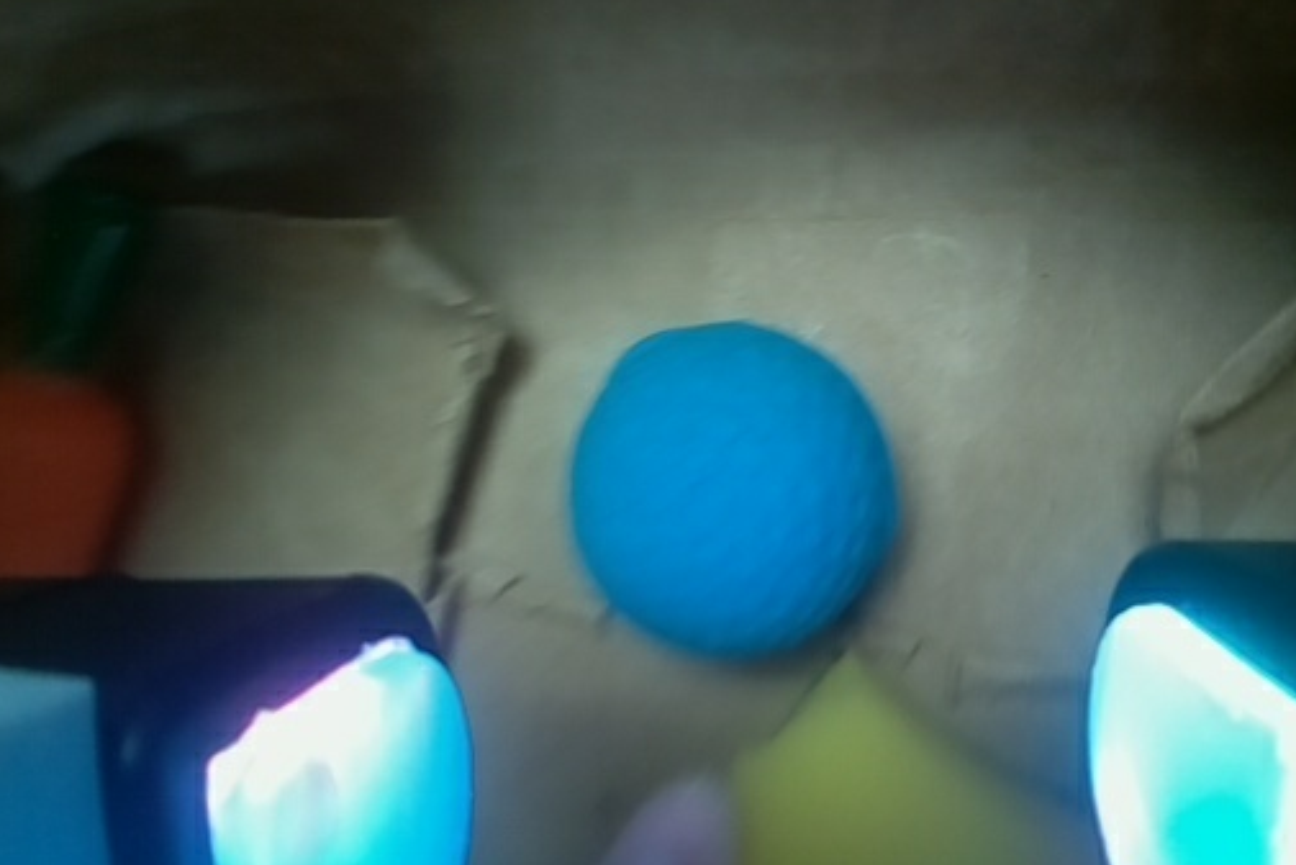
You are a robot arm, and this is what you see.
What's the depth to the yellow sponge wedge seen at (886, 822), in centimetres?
About 9.1 centimetres.

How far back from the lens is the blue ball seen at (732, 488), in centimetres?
About 9.5 centimetres.

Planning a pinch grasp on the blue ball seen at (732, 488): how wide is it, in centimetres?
About 4.0 centimetres.

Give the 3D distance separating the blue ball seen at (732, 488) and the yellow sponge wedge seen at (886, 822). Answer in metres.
About 0.040 metres.

